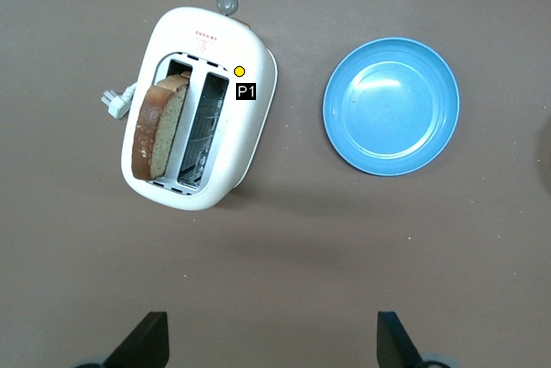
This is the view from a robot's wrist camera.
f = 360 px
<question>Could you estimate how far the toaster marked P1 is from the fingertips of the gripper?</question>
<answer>11.3 inches</answer>
